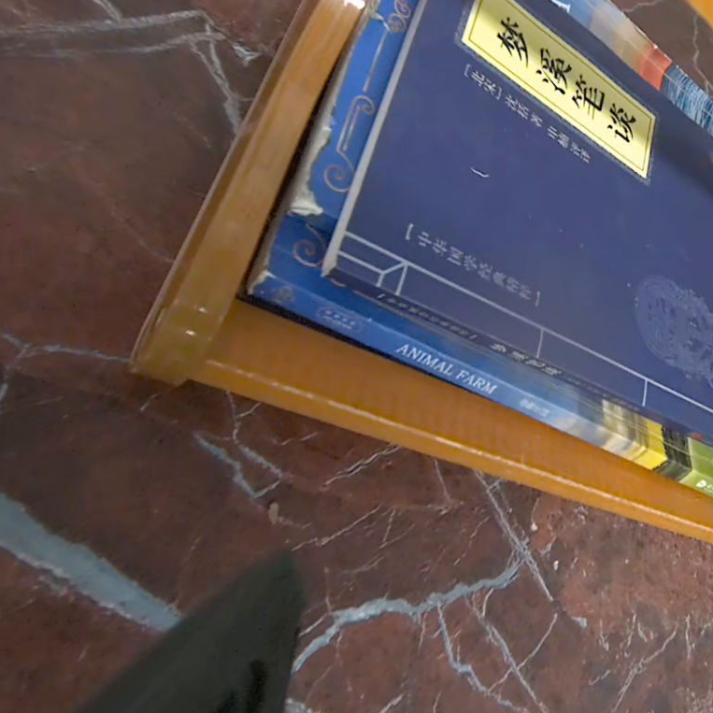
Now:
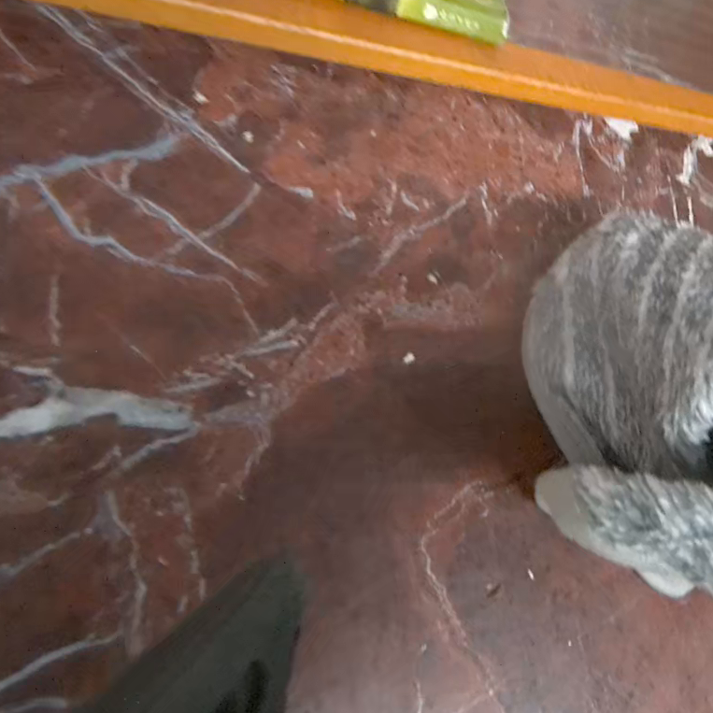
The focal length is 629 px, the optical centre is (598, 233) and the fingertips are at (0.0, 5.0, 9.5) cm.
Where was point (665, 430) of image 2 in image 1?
out of view
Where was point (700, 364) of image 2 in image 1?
out of view
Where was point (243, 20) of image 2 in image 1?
[598, 495]
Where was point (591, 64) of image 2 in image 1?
out of view
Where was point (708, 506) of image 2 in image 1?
out of view
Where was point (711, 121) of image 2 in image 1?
out of view
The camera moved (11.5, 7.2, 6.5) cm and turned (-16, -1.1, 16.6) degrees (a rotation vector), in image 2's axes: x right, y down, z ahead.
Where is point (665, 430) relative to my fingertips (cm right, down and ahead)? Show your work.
Match in image 1: out of view, so can't triangulate
Estimated depth ≈ 16.6 cm
Right of the camera ≈ 1.8 cm
Down from the camera ≈ 4.9 cm
From the fingertips = (right, down, depth) - fingertips = (1.8, 4.9, 16.6) - (0.0, 5.0, 9.5) = (1.8, -0.1, 7.1) cm
Between the fingers? no
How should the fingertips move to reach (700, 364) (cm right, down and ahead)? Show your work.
Match in image 1: out of view, so can't triangulate
Estimated depth ≈ 15.9 cm
Right of the camera ≈ 2.6 cm
Down from the camera ≈ 3.1 cm
From the fingertips = (right, down, depth) - fingertips = (2.6, 3.1, 15.9) - (0.0, 5.0, 9.5) = (2.6, -1.9, 6.4) cm
Between the fingers? no
